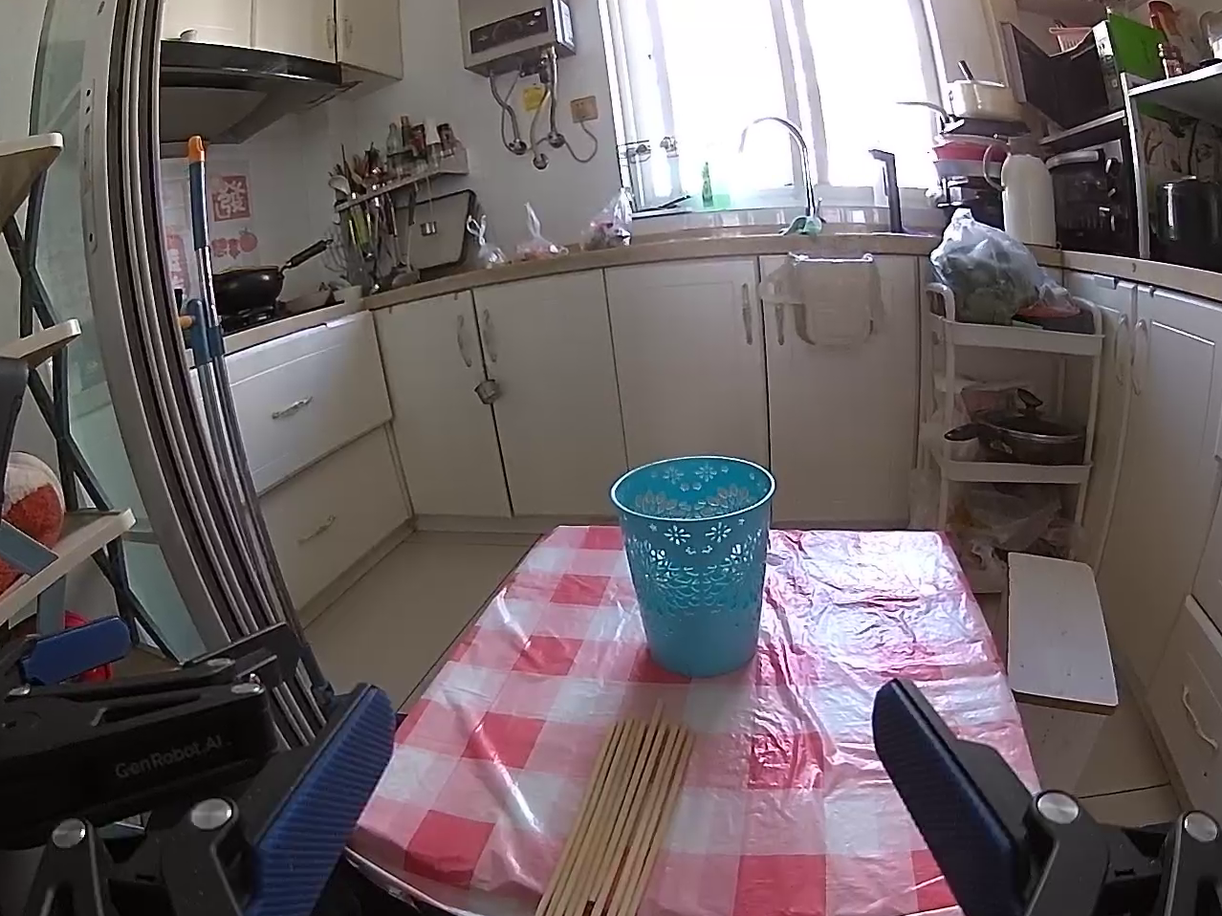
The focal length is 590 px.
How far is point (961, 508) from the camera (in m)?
1.145
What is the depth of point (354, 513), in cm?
154.6
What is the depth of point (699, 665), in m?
0.486
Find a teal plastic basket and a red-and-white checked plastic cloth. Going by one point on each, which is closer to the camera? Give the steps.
Teal plastic basket: at (689, 555), depth ≈ 42.8 cm
Red-and-white checked plastic cloth: at (796, 853), depth ≈ 31.5 cm
Depths: 31.5 < 42.8
Closer: red-and-white checked plastic cloth
